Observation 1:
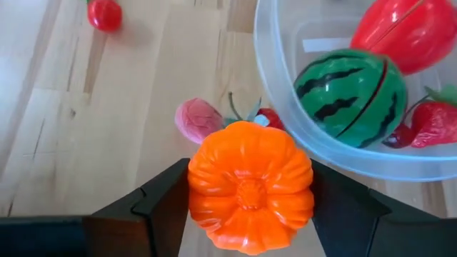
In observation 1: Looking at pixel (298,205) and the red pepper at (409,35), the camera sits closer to pixel (298,205).
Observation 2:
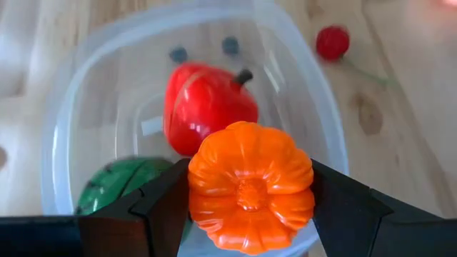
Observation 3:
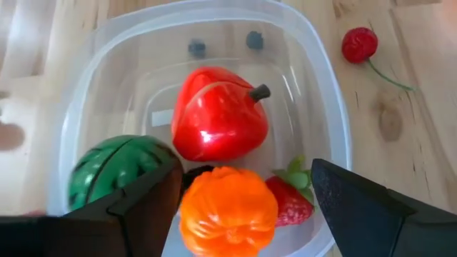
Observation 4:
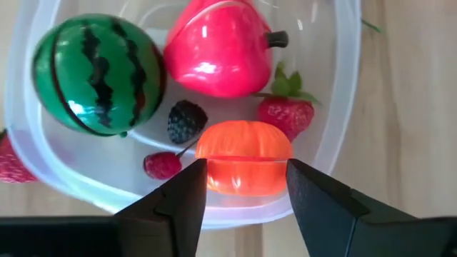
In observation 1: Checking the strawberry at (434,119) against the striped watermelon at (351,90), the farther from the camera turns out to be the strawberry.
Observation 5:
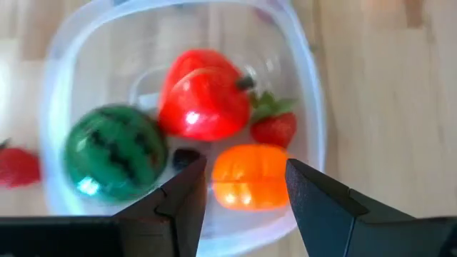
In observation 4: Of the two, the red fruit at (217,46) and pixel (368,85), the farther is pixel (368,85).
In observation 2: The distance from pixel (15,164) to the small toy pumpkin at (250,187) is 21.0 cm.
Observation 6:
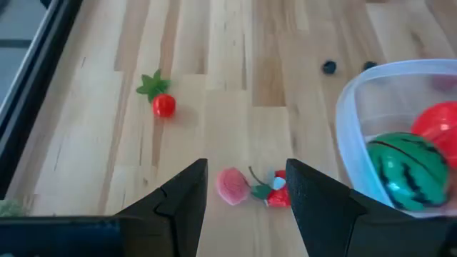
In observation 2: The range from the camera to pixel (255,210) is 8.4 cm.
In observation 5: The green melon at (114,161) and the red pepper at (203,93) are 6.1 cm apart.
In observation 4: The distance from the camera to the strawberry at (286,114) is 14.0 cm.
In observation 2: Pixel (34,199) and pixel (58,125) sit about 6.0 cm from each other.
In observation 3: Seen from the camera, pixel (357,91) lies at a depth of 17.7 cm.
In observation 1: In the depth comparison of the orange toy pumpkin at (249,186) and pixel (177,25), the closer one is the orange toy pumpkin at (249,186).
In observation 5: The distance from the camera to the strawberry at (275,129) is 15.9 cm.
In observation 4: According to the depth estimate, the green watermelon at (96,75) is 9.8 cm from the camera.
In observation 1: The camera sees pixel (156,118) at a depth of 16.7 cm.
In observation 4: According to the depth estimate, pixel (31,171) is 14.5 cm from the camera.
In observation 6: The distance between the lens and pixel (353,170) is 19.1 cm.
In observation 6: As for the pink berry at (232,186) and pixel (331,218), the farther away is the pink berry at (232,186).
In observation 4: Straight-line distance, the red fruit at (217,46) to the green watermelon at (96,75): 5.4 cm.
